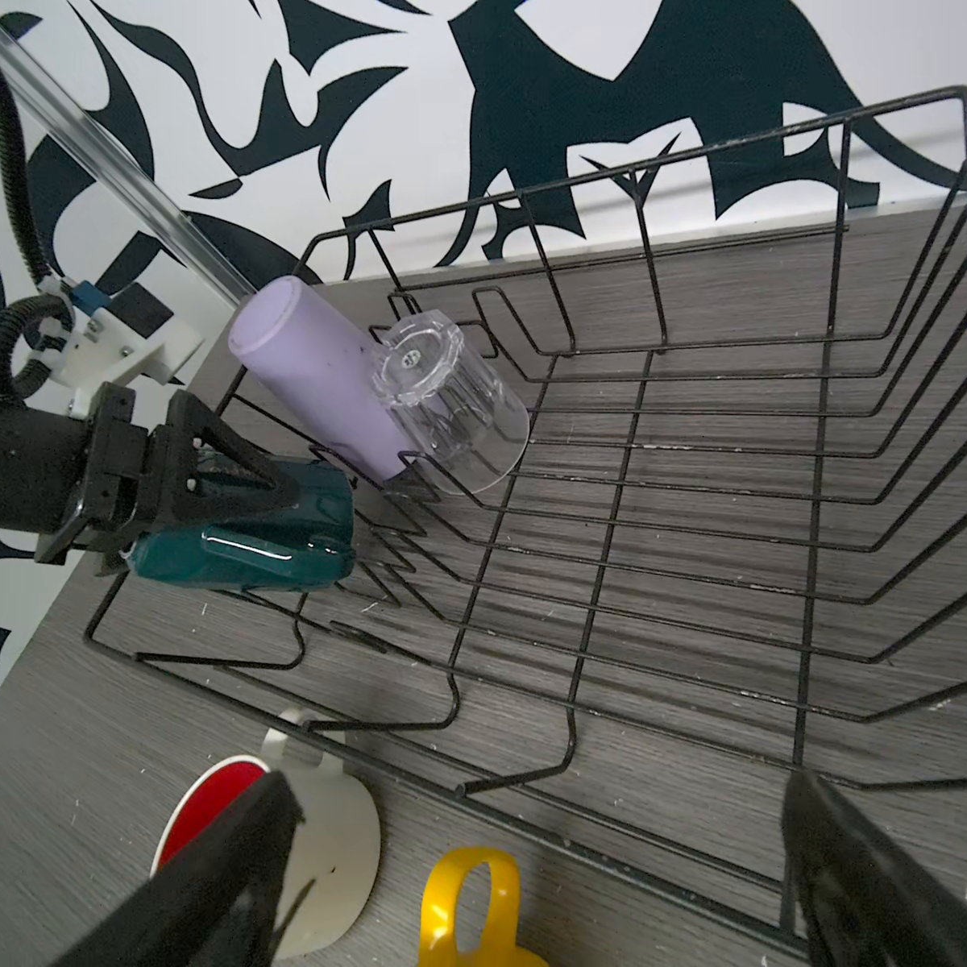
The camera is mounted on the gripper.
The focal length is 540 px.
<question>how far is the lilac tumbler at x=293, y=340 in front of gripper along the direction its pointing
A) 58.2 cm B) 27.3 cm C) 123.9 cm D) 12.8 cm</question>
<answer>B) 27.3 cm</answer>
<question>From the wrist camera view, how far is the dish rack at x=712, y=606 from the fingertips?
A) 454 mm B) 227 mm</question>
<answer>B) 227 mm</answer>
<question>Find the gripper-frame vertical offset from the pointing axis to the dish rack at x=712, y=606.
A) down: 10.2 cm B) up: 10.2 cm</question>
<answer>A) down: 10.2 cm</answer>
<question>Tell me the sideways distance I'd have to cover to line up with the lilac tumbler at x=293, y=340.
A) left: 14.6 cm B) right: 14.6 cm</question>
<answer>A) left: 14.6 cm</answer>
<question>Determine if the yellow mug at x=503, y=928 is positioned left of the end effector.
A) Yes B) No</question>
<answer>A) Yes</answer>
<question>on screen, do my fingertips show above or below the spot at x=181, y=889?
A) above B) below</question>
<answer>A) above</answer>
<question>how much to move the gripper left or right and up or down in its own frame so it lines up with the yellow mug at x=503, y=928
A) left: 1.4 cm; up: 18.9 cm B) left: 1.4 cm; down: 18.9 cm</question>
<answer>B) left: 1.4 cm; down: 18.9 cm</answer>
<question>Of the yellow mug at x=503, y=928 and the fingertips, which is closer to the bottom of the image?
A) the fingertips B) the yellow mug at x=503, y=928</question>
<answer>B) the yellow mug at x=503, y=928</answer>
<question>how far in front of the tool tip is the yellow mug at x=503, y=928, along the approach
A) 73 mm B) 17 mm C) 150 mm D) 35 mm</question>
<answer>A) 73 mm</answer>
